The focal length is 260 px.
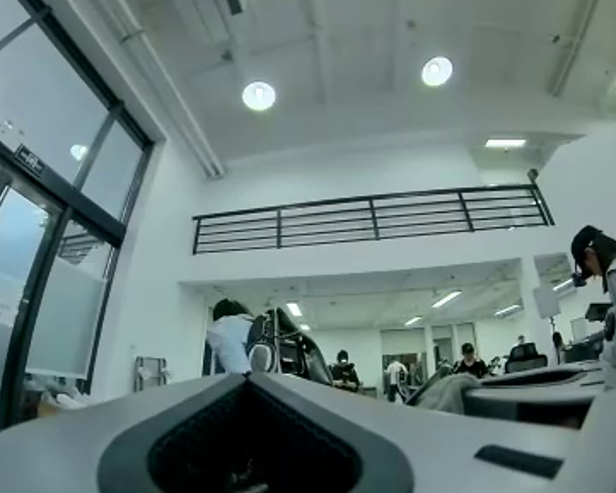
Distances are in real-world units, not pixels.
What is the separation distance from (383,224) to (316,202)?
1149 millimetres

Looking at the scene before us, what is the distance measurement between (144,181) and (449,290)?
5.862 m

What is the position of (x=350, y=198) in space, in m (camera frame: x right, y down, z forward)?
(0.729, -0.801, 4.426)

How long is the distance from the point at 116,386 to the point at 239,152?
4568 millimetres

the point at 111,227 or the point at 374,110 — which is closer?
the point at 111,227

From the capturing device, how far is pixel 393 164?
189.48 inches

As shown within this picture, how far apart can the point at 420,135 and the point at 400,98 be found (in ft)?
3.141

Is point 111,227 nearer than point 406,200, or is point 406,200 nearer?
point 111,227

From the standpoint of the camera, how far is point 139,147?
136.74 inches

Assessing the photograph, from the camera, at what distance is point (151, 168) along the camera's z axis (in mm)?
3460

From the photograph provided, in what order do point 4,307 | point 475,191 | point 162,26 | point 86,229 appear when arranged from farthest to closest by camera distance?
point 475,191
point 162,26
point 86,229
point 4,307

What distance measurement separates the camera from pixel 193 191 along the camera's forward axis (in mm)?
4543

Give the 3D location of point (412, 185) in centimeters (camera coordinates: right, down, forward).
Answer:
(185.8, -106.9, 456.7)

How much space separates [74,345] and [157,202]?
2.325 metres

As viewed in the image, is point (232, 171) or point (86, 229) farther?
point (232, 171)

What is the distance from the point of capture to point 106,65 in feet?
7.610

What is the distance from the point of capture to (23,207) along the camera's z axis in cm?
151.7

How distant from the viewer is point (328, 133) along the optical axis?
16.396 ft

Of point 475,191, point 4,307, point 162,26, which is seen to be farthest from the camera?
point 475,191

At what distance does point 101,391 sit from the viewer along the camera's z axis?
6.830ft

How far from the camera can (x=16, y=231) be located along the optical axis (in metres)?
1.444

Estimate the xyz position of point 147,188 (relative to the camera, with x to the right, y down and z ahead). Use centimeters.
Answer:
(-231.8, -88.3, 327.3)

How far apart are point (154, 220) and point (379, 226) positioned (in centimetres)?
349.9
